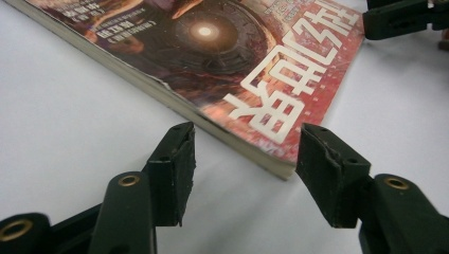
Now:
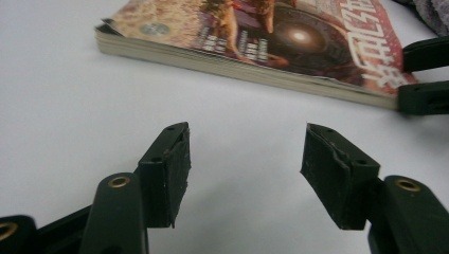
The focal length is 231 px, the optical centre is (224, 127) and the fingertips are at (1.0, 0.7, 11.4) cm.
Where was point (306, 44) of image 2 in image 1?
[202, 41]
